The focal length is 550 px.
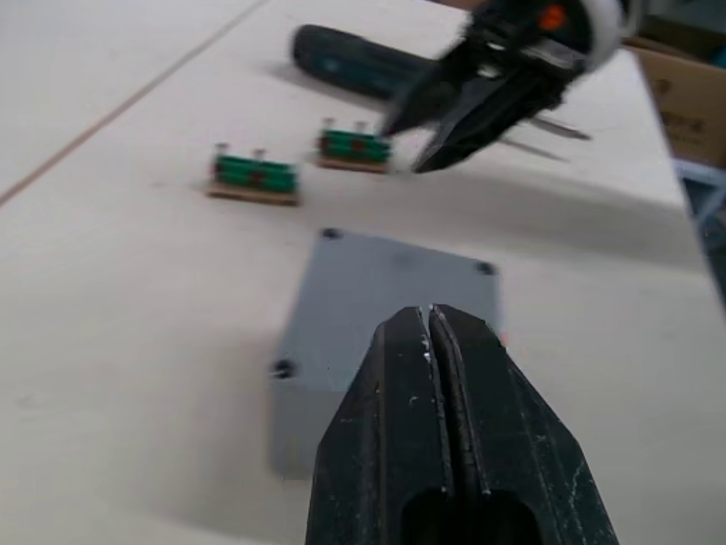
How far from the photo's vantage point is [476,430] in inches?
2.44

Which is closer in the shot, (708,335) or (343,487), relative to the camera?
(343,487)

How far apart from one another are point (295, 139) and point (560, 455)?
0.329 metres

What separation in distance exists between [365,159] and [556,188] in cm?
13.6

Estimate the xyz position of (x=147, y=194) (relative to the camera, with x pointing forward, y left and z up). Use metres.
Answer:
(0.298, 0.117, 0.043)

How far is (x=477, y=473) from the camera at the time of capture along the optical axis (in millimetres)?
58

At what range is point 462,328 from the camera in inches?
3.12

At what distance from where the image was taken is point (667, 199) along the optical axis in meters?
0.395

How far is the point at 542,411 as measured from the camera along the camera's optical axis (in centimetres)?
6.7

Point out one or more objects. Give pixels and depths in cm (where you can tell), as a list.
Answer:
- electric screwdriver (367,62): 40.7 cm
- lid (382,303)

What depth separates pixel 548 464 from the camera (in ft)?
0.198

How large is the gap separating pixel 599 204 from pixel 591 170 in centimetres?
4.4

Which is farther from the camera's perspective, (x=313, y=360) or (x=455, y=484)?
(x=313, y=360)

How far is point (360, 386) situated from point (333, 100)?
372 millimetres

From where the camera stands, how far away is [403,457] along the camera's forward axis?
6.0cm

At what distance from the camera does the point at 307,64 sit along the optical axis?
423 mm

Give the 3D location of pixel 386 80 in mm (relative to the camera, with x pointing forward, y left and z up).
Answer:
(409, -18, 144)

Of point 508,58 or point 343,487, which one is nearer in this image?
point 343,487
